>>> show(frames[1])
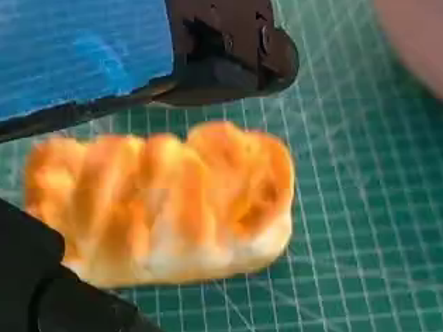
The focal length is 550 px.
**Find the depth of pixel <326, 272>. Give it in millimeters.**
235 mm

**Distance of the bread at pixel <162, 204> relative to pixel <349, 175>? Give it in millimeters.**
103 mm

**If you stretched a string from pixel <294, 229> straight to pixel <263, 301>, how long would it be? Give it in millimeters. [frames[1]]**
37 mm

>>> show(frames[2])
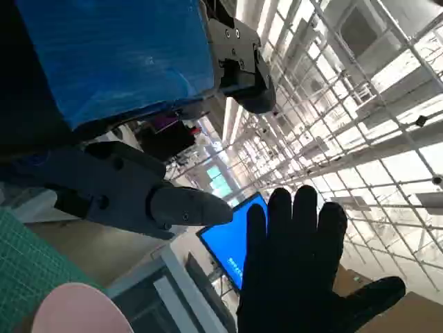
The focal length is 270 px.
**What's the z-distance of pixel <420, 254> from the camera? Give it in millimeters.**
3855 mm

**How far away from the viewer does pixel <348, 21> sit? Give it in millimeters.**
2878 mm

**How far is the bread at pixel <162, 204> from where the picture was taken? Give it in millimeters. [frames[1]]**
199 mm

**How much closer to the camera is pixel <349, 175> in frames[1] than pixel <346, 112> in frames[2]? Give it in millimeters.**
3415 mm

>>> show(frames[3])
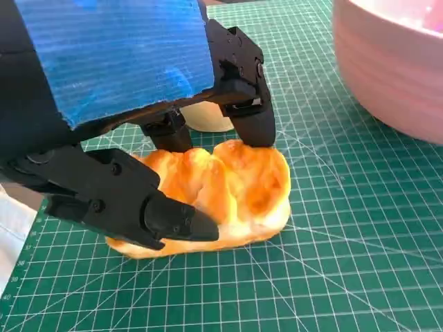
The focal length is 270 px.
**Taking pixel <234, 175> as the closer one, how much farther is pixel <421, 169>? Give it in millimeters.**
39 mm

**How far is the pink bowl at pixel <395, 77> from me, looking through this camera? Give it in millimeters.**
151 mm

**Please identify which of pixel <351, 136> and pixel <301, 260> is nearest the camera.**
Pixel <301, 260>

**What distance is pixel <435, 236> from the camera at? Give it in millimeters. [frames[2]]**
3486 mm

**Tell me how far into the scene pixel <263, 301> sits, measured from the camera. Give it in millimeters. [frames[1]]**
227 mm

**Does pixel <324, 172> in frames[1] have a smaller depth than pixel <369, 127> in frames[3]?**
No

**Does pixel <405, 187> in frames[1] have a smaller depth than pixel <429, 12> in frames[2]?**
Yes

